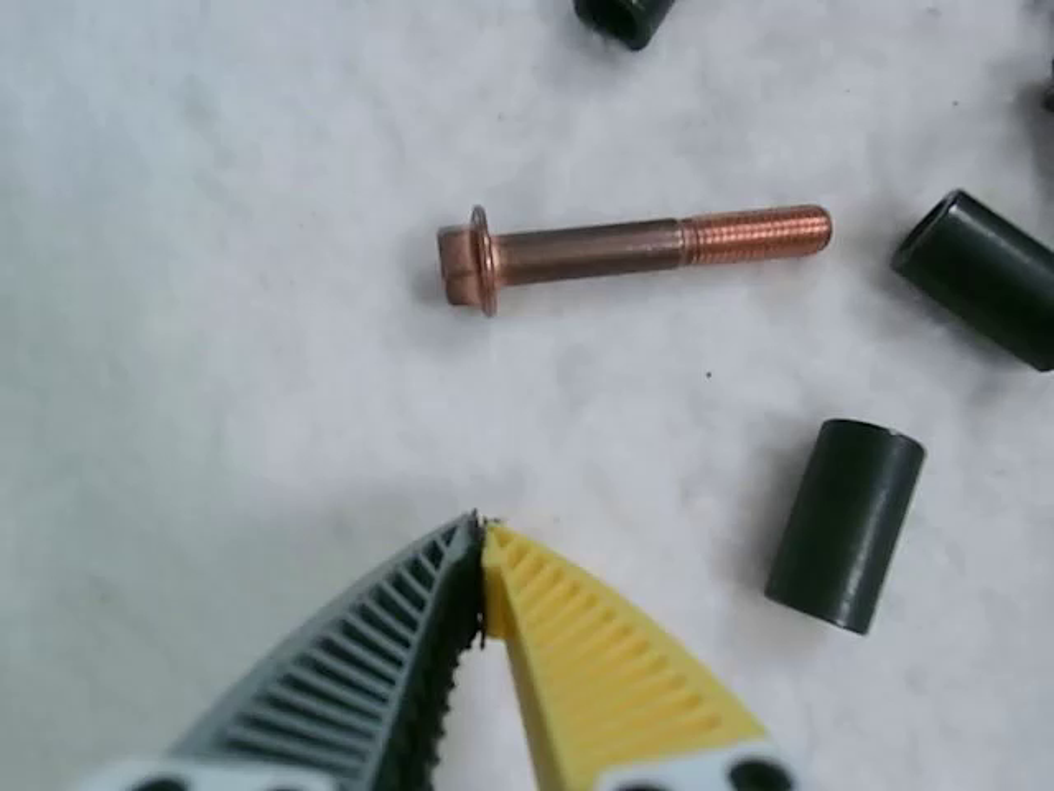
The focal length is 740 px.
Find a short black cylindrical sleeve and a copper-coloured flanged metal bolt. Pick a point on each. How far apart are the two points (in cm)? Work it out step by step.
Short black cylindrical sleeve: pixel (848, 521), depth ≈ 12.5 cm
Copper-coloured flanged metal bolt: pixel (634, 251), depth ≈ 13.8 cm
Gap across the image ≈ 5.9 cm
Depth gap = 13.8 − 12.5 = 1.3 cm
Straight-line distance = √(gap across the image² + depth gap²) = √(5.9² + 1.3²) = 6.0 cm
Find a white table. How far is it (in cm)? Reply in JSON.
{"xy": [200, 330], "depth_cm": 15.0}
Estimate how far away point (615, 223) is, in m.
0.14
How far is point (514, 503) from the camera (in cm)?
14.0
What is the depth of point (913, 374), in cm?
14.1
